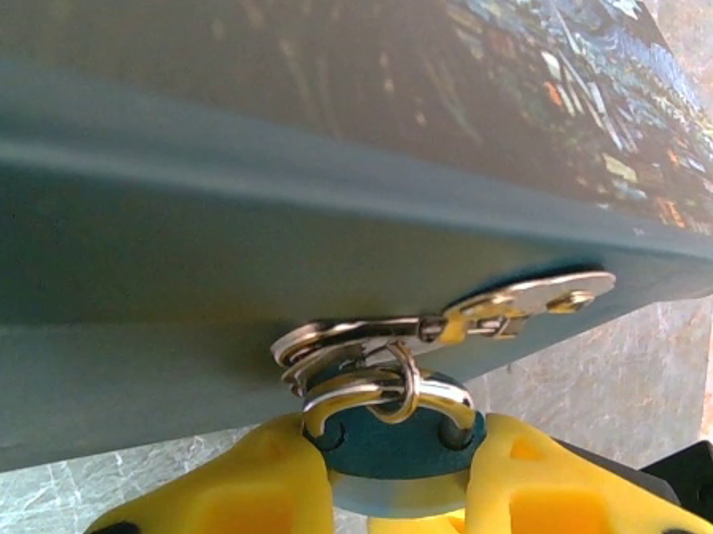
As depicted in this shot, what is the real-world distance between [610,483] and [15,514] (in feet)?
0.427

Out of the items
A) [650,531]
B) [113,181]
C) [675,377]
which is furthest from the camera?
[675,377]

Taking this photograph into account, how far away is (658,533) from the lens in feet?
0.204

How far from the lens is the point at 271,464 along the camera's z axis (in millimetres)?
79

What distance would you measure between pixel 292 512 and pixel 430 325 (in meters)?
0.026

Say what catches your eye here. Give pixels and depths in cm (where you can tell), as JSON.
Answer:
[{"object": "small teal padlock", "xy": [395, 445], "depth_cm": 8.4}, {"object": "dark-blue painted tin", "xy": [287, 83]}]

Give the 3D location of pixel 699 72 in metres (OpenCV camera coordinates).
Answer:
(0.271, -0.154, 0.469)

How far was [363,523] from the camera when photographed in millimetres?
66

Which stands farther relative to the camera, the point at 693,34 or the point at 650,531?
the point at 693,34

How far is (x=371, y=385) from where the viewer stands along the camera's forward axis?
70mm

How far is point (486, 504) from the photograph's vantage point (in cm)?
7.0

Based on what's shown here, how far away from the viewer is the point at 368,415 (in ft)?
0.270

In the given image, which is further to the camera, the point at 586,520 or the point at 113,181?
the point at 586,520

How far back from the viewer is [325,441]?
0.081m

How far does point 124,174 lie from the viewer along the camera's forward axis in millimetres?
35

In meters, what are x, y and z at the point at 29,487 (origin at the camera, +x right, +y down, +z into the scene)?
(-0.073, 0.049, 0.146)

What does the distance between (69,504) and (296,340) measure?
0.382 ft
